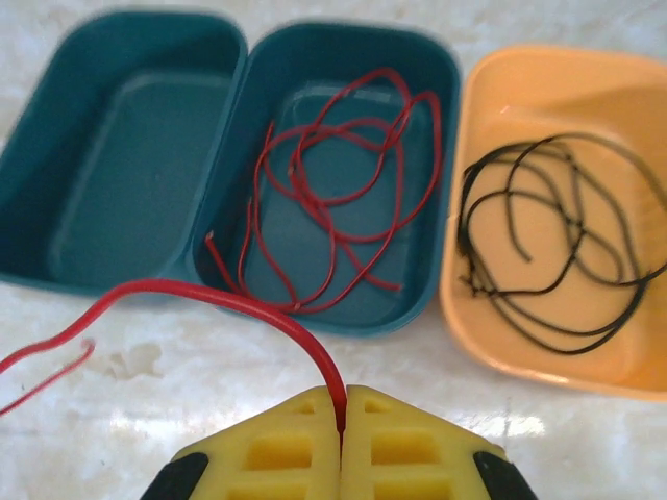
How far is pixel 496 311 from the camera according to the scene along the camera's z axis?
29.9cm

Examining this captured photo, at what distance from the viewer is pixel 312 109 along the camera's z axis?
1.219 ft

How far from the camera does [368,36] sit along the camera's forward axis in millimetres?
327

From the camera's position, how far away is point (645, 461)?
0.264 meters

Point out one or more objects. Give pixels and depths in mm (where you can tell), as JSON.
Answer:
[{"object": "orange plastic tub", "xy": [489, 344]}, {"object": "pale marble worktop", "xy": [501, 417], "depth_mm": 278}]

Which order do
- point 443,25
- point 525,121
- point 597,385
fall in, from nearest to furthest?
point 597,385
point 525,121
point 443,25

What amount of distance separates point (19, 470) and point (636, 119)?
1.732 feet

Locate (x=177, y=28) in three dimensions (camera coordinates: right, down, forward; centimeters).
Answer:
(-13.4, -19.3, 34.8)

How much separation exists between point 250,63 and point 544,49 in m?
0.222

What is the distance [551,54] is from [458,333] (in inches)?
8.91

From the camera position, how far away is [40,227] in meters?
0.326

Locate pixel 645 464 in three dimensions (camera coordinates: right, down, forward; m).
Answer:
(0.202, 0.136, 0.264)

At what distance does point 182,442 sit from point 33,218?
0.211 meters

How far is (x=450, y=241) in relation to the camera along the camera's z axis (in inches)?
10.05

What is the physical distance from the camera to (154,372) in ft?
0.994

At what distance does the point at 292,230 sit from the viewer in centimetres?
33.3

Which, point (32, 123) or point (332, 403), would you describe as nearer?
point (332, 403)
